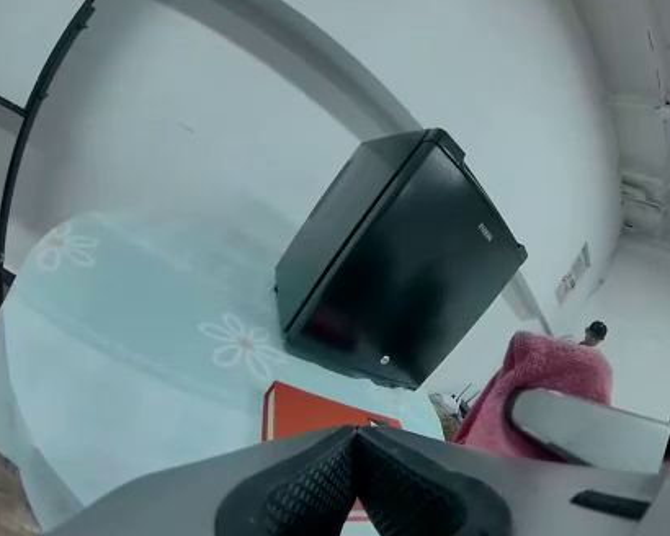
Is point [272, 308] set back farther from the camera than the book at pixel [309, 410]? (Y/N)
Y
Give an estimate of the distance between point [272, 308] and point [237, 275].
~0.129 metres
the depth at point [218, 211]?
About 0.875 metres from the camera.
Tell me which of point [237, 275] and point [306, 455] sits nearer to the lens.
Point [306, 455] sits closer.
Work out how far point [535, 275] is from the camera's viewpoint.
Looks like 1.413 metres.
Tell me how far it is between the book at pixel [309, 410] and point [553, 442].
It's about 0.288 metres.
